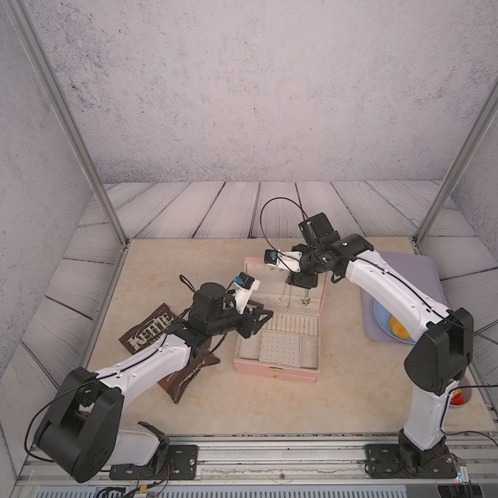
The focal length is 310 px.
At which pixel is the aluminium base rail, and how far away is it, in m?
(223, 462), 0.757 m
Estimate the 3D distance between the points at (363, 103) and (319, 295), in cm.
55.7
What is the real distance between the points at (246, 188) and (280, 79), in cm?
36.0
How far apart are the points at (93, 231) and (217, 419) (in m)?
0.729
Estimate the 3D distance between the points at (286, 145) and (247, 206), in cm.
26.8
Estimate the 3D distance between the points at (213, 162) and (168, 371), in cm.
69.8
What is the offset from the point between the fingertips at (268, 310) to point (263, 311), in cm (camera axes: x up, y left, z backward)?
0.7, 1.5, 5.4
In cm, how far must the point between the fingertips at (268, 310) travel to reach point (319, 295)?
17.2
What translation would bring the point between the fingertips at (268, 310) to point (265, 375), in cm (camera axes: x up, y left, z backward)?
-18.9, 0.6, -5.6
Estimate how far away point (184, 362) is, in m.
0.599
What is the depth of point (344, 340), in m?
0.961
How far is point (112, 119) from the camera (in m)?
0.918
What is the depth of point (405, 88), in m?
0.859
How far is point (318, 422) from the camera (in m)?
0.811
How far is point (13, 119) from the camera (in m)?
0.715
